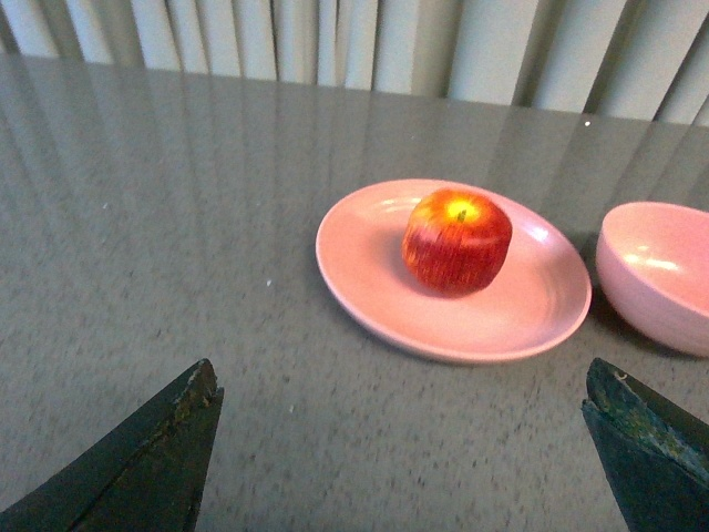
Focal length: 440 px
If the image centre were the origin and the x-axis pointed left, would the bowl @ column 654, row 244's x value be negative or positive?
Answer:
negative
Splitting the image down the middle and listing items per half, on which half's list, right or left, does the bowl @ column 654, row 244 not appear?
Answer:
left
